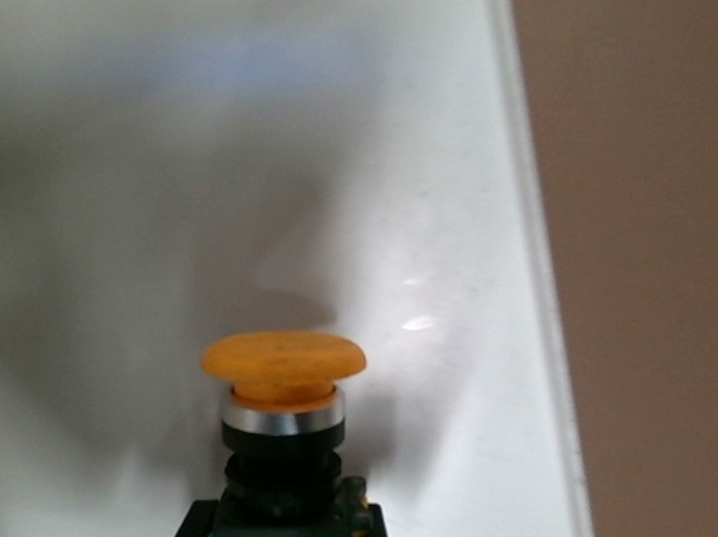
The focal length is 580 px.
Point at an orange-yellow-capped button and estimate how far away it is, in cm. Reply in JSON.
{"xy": [280, 370], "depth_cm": 14.6}
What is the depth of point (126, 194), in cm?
17.0
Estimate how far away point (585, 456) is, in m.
0.191
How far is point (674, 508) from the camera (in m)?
0.196
